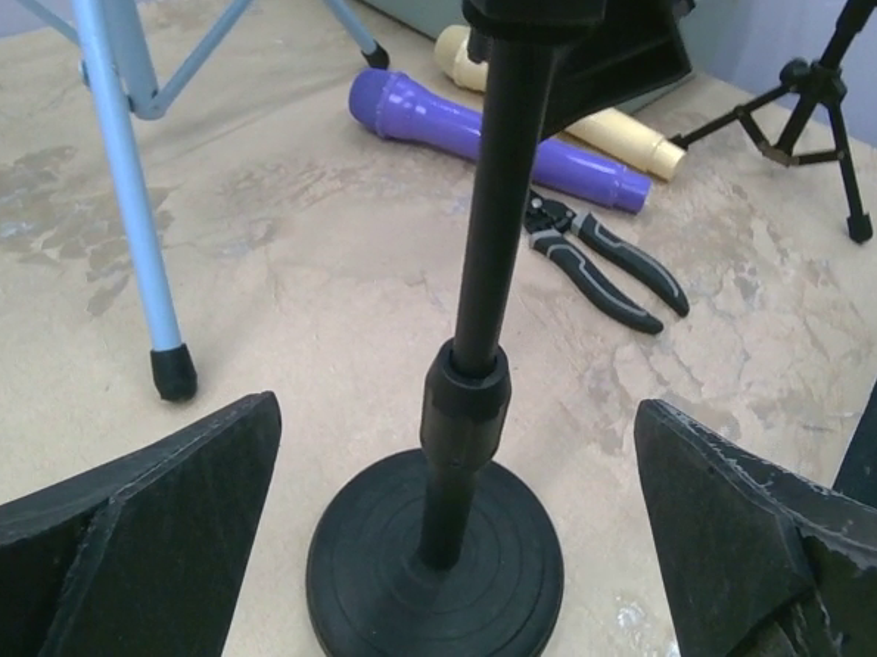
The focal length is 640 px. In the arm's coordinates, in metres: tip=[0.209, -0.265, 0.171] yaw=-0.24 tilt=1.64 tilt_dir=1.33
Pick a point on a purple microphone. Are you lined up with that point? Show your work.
Purple microphone: pixel (398, 111)
Where the gripper would land if lowered vertically: (432, 632)
Error right in the picture ≈ -0.045 m
Error up in the picture ≈ 0.345 m
Picture right, in the arm's axes = (cos(yaw), sin(yaw)) = (cos(-0.24), sin(-0.24)) = (0.971, -0.238)
Picture up, in the arm's axes = (-sin(yaw), cos(yaw)) = (0.238, 0.971)
Move = error right × picture right + error up × picture up = -0.045 × (0.971, -0.238) + 0.345 × (0.238, 0.971) = (0.038, 0.346) m
Goal = tip + move = (0.209, -0.265) + (0.038, 0.346) = (0.247, 0.081) m
Length of the move = √(0.038² + 0.346²) = 0.348 m
Lined up (within 0.02 m)? 0.348 ≥ 0.02, so no
